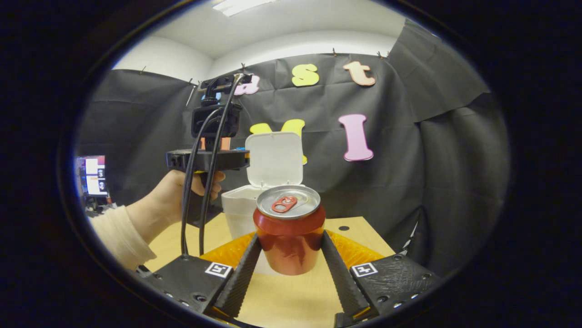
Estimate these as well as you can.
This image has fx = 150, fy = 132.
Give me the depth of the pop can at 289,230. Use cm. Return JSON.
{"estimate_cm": 9.6}
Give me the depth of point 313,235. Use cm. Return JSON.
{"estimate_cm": 10.4}
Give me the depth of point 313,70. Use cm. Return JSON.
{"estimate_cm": 81.6}
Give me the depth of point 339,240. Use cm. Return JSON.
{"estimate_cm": 11.1}
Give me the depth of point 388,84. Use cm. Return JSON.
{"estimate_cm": 64.5}
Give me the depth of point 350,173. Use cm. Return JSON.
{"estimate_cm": 74.3}
